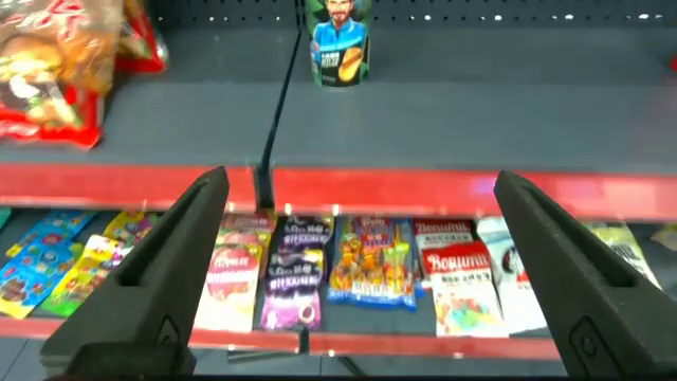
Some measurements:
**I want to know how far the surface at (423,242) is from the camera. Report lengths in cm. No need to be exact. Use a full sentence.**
Seen from the camera, the surface at (423,242) lies at a depth of 70 cm.

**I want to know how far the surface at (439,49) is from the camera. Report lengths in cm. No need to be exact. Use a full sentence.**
Seen from the camera, the surface at (439,49) lies at a depth of 45 cm.

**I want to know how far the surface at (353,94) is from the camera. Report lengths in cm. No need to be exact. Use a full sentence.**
Seen from the camera, the surface at (353,94) lies at a depth of 38 cm.

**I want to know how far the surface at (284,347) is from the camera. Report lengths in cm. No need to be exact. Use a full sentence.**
Seen from the camera, the surface at (284,347) lies at a depth of 63 cm.

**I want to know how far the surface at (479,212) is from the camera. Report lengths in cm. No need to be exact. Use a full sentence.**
Seen from the camera, the surface at (479,212) lies at a depth of 30 cm.

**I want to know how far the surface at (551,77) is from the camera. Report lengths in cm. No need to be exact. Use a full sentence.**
Seen from the camera, the surface at (551,77) lies at a depth of 40 cm.

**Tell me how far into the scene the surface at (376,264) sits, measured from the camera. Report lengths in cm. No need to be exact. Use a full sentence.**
The distance from the camera to the surface at (376,264) is 66 cm.

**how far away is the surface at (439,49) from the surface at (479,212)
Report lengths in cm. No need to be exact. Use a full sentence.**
In the real scene, the surface at (479,212) and the surface at (439,49) are separated by 25 cm, point to point.

